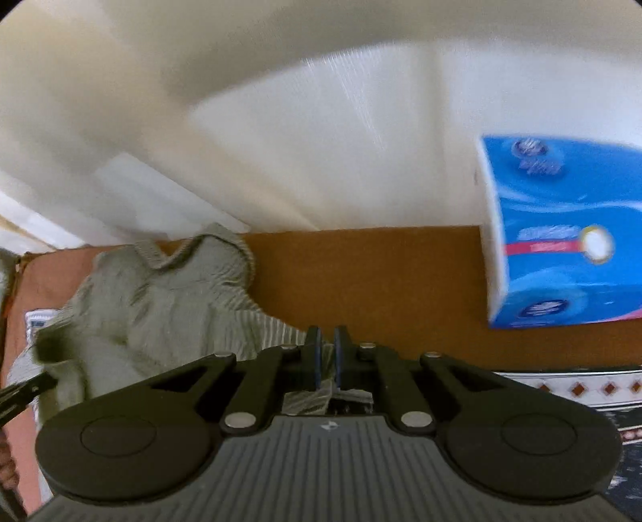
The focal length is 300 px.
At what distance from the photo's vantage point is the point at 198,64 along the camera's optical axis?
0.415 ft

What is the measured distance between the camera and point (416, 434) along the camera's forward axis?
51 mm

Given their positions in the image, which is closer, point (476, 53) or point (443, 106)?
point (476, 53)

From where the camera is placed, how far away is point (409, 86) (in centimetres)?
13.5

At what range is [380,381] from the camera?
0.240ft

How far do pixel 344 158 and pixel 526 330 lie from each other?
0.15 metres

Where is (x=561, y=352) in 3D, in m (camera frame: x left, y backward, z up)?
(-0.126, -0.118, -0.050)

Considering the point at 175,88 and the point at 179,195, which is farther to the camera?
the point at 179,195

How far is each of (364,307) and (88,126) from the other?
242 mm

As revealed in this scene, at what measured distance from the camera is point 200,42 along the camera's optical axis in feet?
0.37

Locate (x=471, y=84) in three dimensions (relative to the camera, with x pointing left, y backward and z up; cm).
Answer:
(-7.5, -12.2, 9.1)

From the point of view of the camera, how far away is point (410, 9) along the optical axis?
0.308 feet

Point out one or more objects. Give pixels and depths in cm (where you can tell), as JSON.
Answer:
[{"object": "blue tissue box", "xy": [562, 237]}, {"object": "white curtain", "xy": [321, 141], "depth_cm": 18.0}]

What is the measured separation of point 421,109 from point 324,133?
6.1cm

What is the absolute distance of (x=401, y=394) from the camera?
0.07 m

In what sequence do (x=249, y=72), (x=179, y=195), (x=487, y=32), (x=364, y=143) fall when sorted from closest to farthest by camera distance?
(x=487, y=32), (x=249, y=72), (x=364, y=143), (x=179, y=195)

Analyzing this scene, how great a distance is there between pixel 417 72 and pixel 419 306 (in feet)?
0.42

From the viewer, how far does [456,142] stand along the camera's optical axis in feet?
0.52
